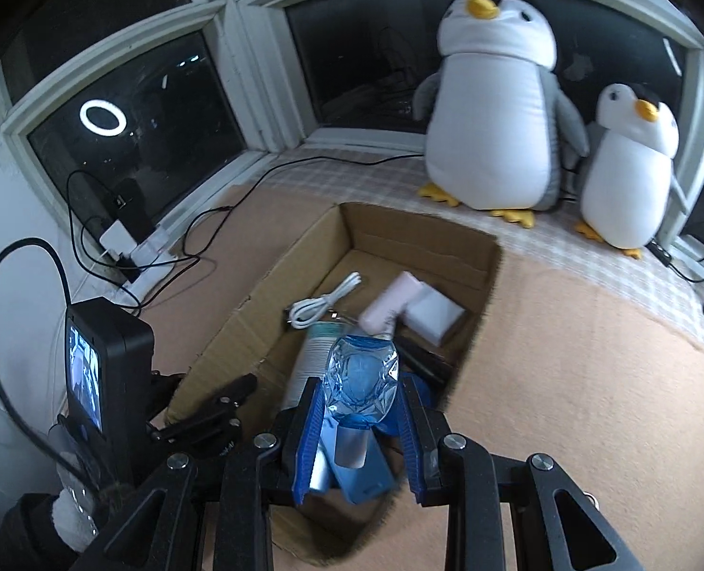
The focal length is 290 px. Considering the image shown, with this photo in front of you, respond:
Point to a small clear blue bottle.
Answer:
(361, 384)

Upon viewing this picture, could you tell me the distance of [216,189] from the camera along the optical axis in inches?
19.42

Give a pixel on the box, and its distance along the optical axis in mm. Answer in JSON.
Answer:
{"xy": [244, 322], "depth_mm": 229}

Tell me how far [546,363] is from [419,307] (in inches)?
4.83

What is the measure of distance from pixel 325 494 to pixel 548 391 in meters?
0.19

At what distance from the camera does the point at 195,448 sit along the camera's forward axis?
0.467 feet

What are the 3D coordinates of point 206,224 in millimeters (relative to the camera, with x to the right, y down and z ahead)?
(-241, -105, 438)

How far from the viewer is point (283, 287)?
25.7 cm

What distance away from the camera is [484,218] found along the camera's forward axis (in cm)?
32.6

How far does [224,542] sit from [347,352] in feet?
0.30

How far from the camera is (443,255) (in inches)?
10.22

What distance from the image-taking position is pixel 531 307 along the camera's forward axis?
23.8 centimetres

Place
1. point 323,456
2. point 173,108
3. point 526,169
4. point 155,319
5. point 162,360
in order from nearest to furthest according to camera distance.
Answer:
point 323,456 → point 526,169 → point 162,360 → point 155,319 → point 173,108

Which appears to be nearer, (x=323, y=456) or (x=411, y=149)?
(x=323, y=456)

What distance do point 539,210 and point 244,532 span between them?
1.298 feet

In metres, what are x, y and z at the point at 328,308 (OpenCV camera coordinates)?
(-0.021, 0.021, 0.270)

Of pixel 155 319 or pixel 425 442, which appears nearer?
pixel 425 442

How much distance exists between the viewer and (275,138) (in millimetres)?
535

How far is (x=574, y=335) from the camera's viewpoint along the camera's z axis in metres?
0.21

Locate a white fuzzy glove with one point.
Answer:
(73, 517)
